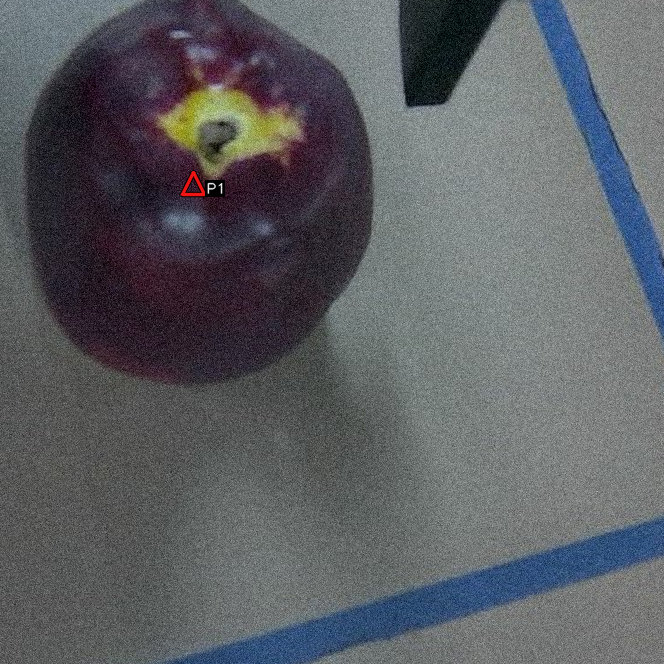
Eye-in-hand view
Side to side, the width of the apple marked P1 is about 7.7 cm.
